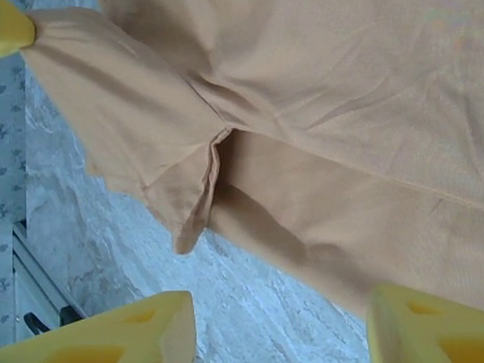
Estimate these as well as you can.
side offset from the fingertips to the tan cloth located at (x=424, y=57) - Right 6.1 centimetres.
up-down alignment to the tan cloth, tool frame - Up 1.2 centimetres.
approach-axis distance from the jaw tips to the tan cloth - 12.5 centimetres.
